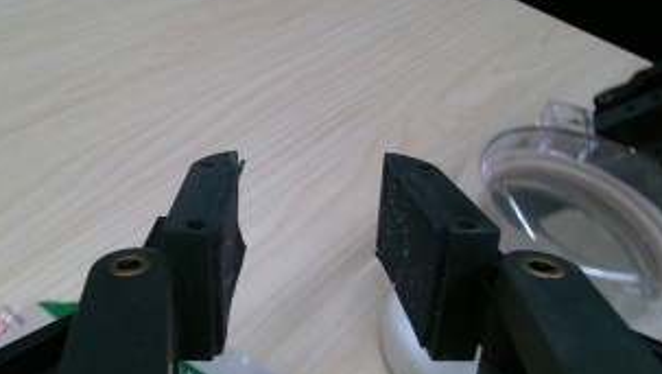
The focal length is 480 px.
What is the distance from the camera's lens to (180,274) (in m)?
0.077

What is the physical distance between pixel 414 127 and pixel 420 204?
255mm

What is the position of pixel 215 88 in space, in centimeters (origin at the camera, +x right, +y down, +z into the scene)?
(-8.2, -7.0, 32.9)

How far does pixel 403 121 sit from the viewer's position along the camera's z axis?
342 millimetres

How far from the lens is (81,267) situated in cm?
22.0

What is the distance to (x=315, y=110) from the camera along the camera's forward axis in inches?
13.08

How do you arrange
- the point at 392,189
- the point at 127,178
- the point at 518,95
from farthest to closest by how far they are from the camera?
the point at 518,95, the point at 127,178, the point at 392,189

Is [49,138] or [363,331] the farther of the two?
[49,138]

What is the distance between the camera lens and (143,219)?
0.245 meters

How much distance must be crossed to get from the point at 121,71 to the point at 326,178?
0.555ft

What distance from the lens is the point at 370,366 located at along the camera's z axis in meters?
0.217

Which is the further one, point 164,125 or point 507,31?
point 507,31

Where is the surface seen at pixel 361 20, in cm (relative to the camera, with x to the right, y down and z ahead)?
(2.6, -14.7, 42.7)

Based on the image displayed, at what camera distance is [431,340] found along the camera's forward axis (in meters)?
0.088

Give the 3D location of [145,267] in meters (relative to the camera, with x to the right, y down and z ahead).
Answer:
(-0.028, 0.012, 0.069)

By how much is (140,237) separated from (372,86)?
0.679ft

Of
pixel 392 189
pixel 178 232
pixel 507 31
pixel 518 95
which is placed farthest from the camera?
pixel 507 31

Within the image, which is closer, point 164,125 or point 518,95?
point 164,125

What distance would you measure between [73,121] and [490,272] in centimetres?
28.2

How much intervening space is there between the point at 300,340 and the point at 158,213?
0.336ft

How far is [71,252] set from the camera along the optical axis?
22.4 cm

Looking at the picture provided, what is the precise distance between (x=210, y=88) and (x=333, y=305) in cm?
18.0

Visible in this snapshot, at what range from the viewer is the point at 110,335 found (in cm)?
5.6
